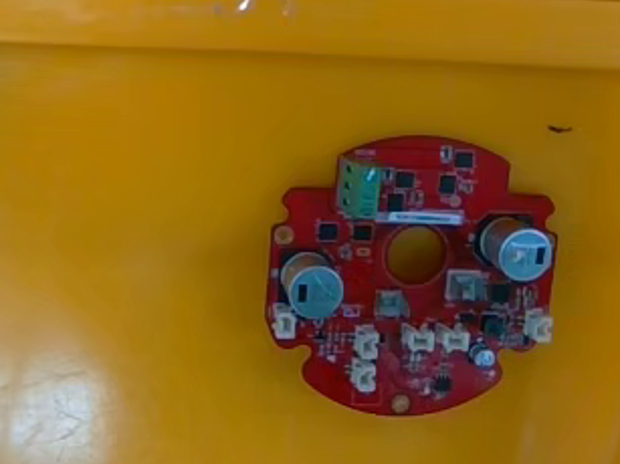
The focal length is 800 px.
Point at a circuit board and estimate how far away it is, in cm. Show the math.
Position in the image: (415, 271)
Edge pixels: (269, 276), (552, 276)
Span in pixels = 552 - 269 = 283 px
Real span: about 9.0 cm
Distance = focal length * real span / span in pixels = 800 * 9.0 / 283 = 25.4 cm
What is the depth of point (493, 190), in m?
0.245
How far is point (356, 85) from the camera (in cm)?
23.6
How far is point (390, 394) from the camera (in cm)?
25.2
